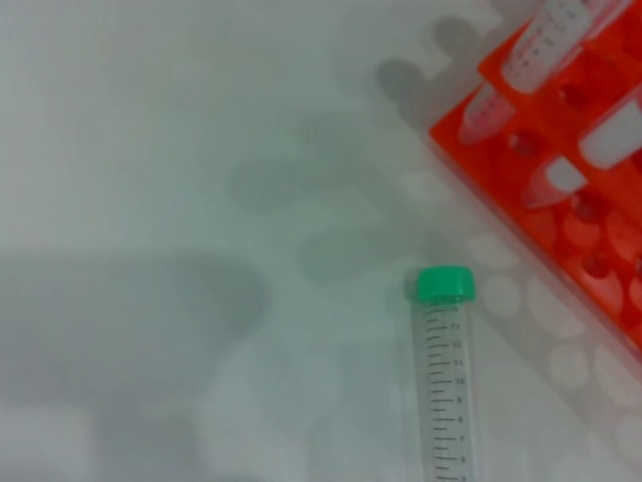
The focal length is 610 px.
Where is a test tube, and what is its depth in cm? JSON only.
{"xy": [443, 393], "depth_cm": 22.2}
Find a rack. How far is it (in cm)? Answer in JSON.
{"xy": [593, 232], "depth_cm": 25.2}
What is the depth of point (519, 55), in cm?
20.2
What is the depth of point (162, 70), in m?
0.246
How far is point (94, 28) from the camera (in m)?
0.245
